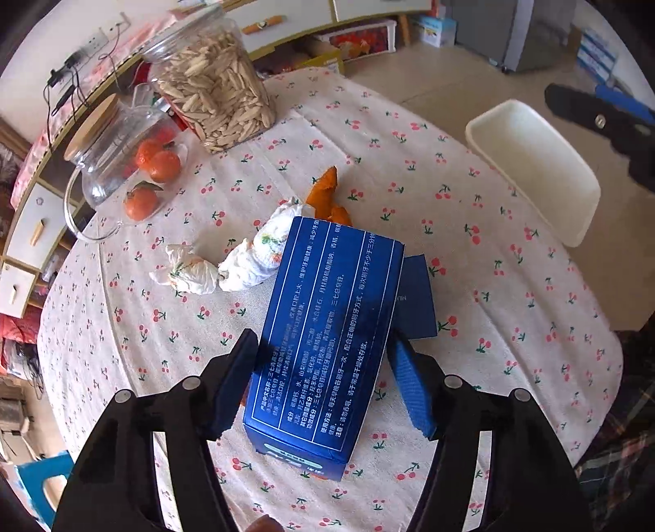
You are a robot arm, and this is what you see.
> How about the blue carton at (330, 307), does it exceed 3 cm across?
yes
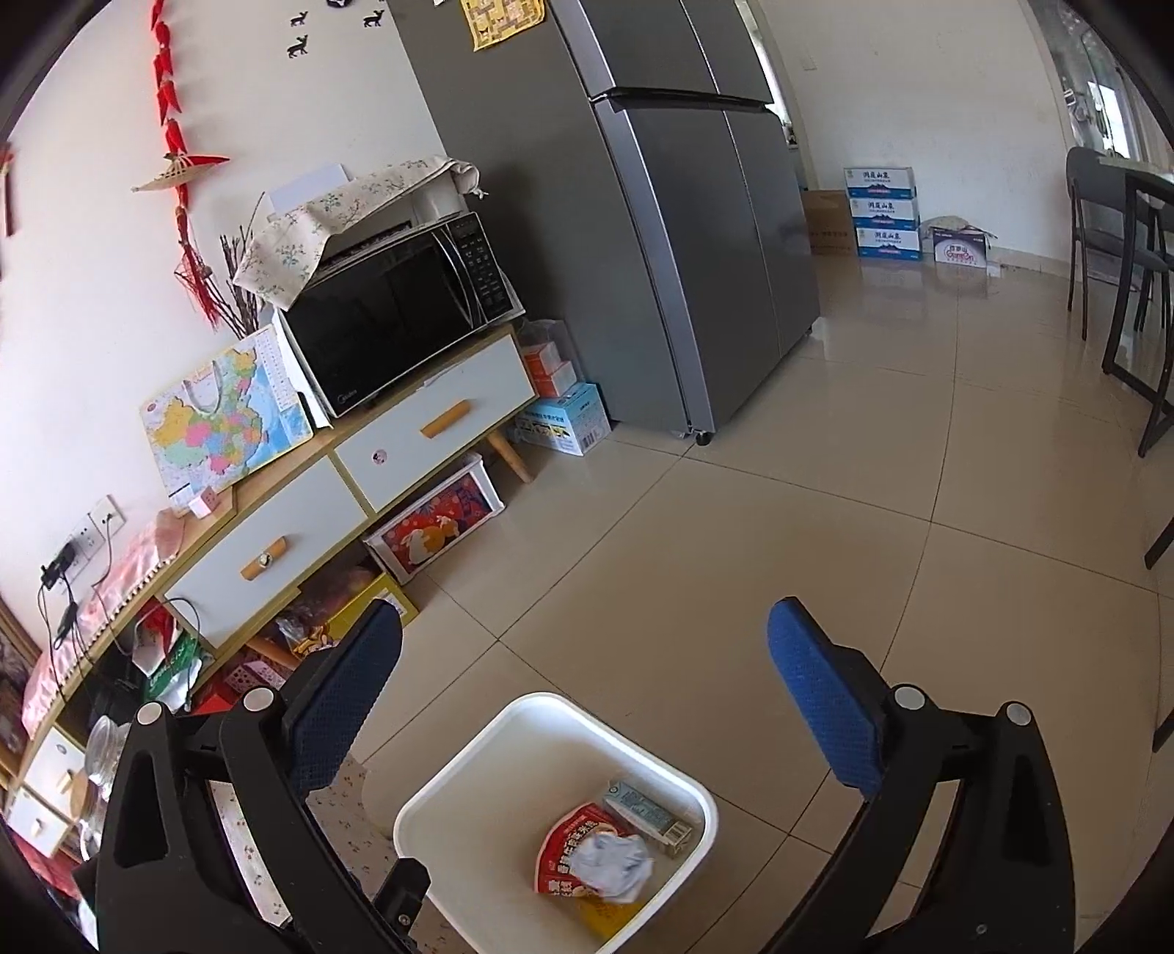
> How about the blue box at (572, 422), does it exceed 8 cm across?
yes
